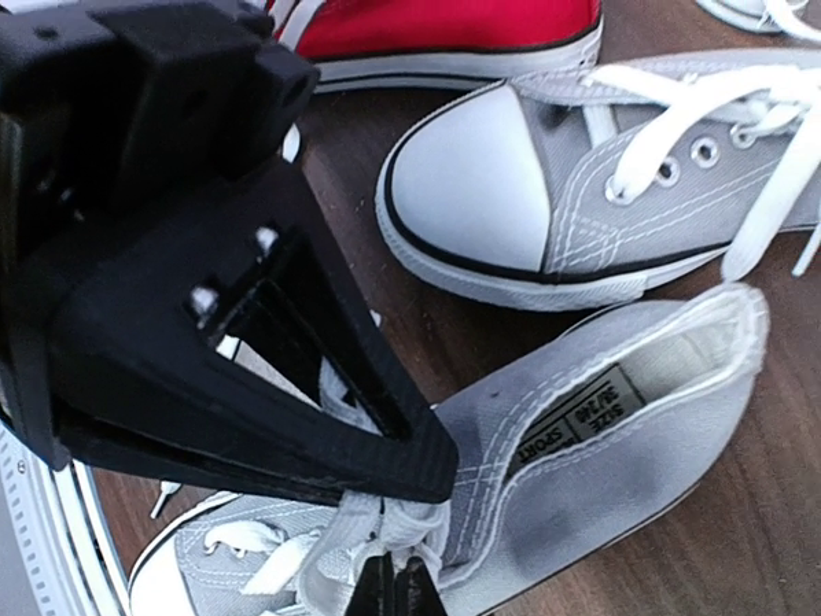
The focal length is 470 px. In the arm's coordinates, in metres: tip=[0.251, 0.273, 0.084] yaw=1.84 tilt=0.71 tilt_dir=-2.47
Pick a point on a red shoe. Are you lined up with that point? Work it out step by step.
Red shoe: at (456, 44)
Going straight down, the gripper lands at: (460, 518)
Error right in the image ≈ 0.018 m
Error up in the image ≈ 0.177 m
Image right, in the arm's axes = (cos(yaw), sin(yaw)) = (cos(1.84), sin(1.84)) = (-0.266, 0.964)
Image up, in the arm's axes = (-sin(yaw), cos(yaw)) = (-0.964, -0.266)
Move = error right · image right + error up · image up = 0.018 · (-0.266, 0.964) + 0.177 · (-0.964, -0.266) = (-0.175, -0.030) m
New position = tip + move = (0.251, 0.273) + (-0.175, -0.030) = (0.076, 0.243) m
Length of the move = √((-0.175)² + (-0.030)²) = 0.178 m
Lined up (within 0.02 m)? 0.178 ≥ 0.02, so no
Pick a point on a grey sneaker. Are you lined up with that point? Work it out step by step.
Grey sneaker: at (566, 432)
Going straight down, the gripper lands at: (460, 518)
Error right in the image ≈ 0.038 m
Error up in the image ≈ 0.030 m
Image right, in the arm's axes = (cos(yaw), sin(yaw)) = (cos(1.84), sin(1.84)) = (-0.266, 0.964)
Image up, in the arm's axes = (-sin(yaw), cos(yaw)) = (-0.964, -0.266)
Move = error right · image right + error up · image up = 0.038 · (-0.266, 0.964) + 0.030 · (-0.964, -0.266) = (-0.039, 0.029) m
New position = tip + move = (0.251, 0.273) + (-0.039, 0.029) = (0.212, 0.302) m
Length of the move = √((-0.039)² + 0.029²) = 0.049 m
Lined up (within 0.02 m)? 0.049 ≥ 0.02, so no
